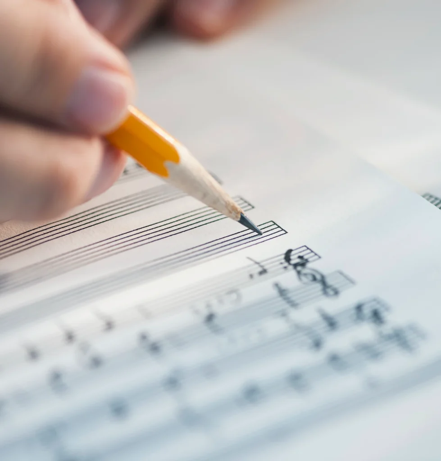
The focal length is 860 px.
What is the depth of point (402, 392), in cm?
17.4
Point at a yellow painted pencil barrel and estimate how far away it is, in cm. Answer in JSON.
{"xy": [174, 164], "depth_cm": 19.4}
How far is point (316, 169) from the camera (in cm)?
23.6
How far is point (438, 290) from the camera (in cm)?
19.2
